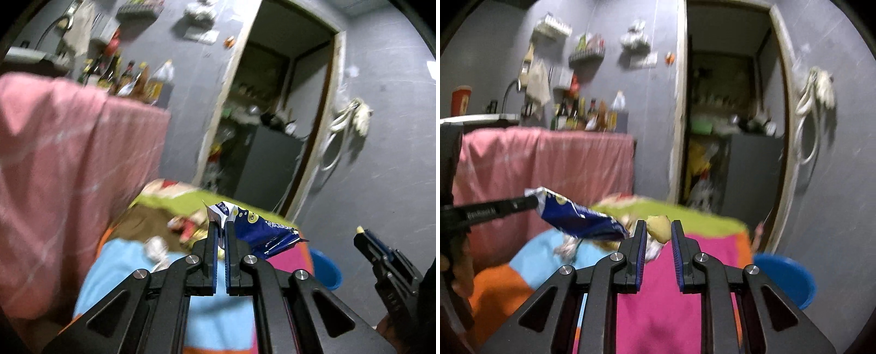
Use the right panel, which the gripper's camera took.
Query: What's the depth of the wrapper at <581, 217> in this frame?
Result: 17.3 cm
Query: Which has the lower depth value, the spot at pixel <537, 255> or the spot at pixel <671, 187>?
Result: The spot at pixel <537, 255>
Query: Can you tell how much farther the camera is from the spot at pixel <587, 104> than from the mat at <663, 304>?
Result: 77.1 cm
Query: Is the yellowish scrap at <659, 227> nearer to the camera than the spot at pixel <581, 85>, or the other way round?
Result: The yellowish scrap at <659, 227>
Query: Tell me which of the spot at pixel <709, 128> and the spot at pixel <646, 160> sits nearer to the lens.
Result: The spot at pixel <646, 160>
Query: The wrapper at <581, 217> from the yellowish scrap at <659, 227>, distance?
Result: 10.5 cm
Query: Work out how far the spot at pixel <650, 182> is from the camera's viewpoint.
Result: 96.9 cm
